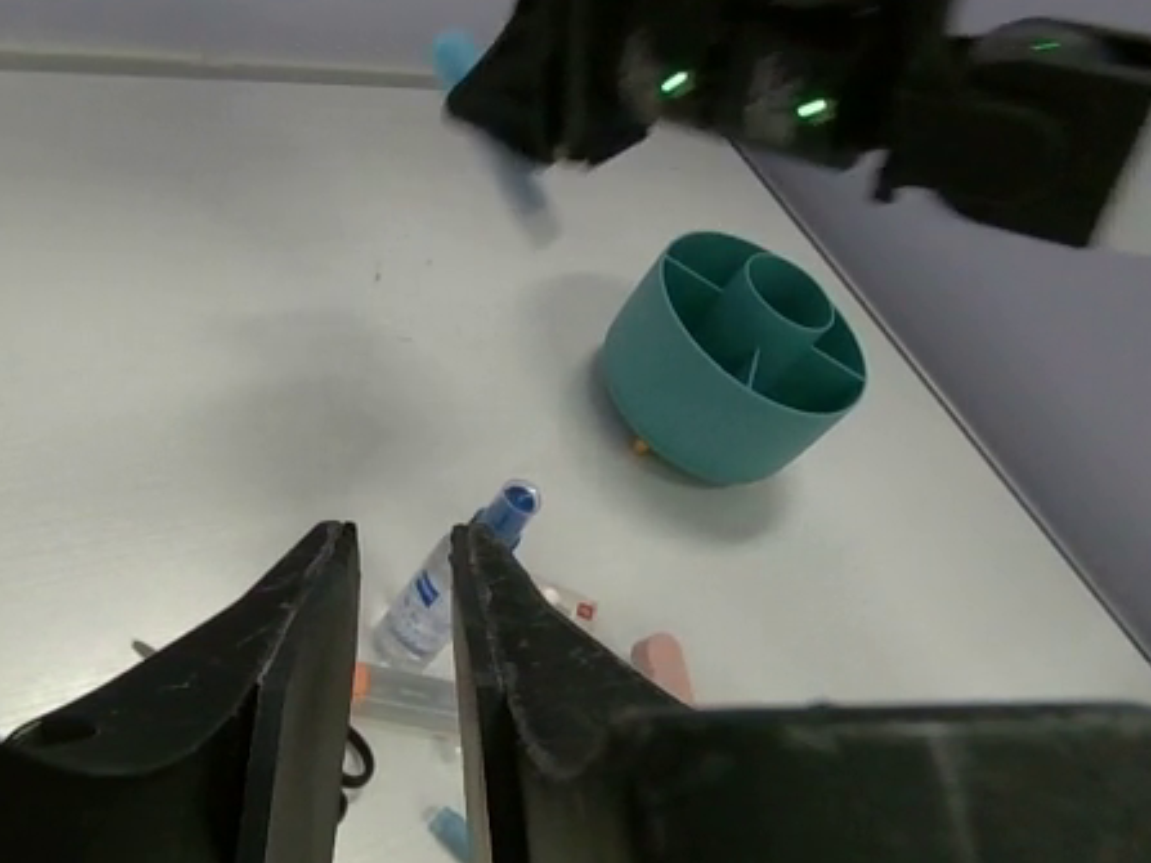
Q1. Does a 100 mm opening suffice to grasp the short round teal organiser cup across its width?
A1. nope

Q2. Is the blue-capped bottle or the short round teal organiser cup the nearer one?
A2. the blue-capped bottle

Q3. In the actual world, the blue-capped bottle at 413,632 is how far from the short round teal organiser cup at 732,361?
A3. about 260 mm

